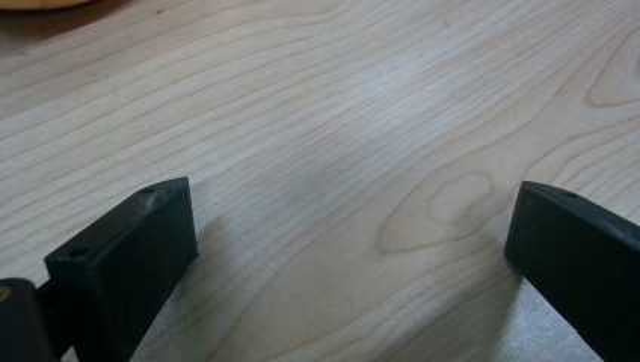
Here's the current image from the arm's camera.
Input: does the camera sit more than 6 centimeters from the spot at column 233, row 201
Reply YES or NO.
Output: YES.
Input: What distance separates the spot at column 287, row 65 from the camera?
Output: Approximately 12.8 centimeters.
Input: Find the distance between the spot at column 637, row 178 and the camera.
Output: Approximately 10.8 centimeters.
